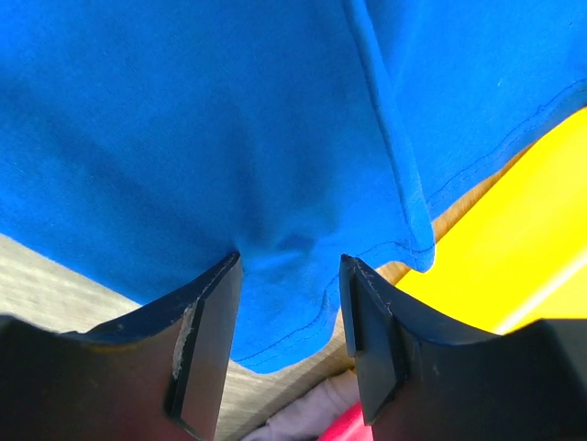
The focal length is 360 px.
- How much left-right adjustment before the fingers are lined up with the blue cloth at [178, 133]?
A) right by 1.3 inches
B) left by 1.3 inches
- B
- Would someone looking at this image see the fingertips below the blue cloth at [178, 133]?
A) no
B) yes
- B
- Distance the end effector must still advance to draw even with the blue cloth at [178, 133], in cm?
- 0.6 centimetres.
